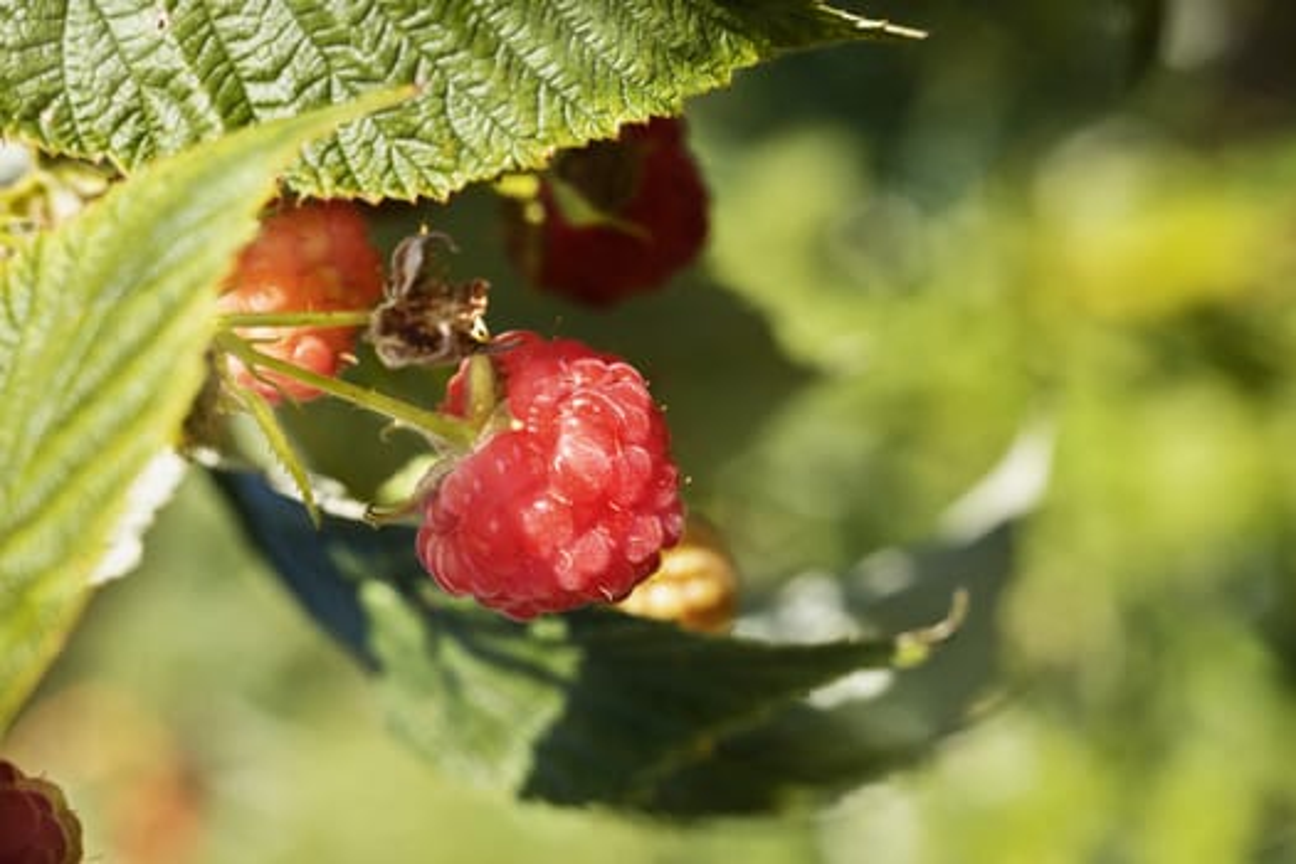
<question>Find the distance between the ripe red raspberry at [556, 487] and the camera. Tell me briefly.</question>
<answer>About 0.192 m from the camera.</answer>
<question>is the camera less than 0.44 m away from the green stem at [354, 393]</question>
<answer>Yes</answer>
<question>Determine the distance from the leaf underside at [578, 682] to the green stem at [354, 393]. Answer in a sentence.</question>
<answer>My estimate is 0.049 m.</answer>
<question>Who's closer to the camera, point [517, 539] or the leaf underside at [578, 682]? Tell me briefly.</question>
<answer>Should be point [517, 539].</answer>
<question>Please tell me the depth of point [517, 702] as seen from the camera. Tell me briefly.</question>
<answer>Roughly 0.234 m.</answer>
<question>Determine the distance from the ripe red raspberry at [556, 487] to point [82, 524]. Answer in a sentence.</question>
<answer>The distance is about 0.042 m.</answer>
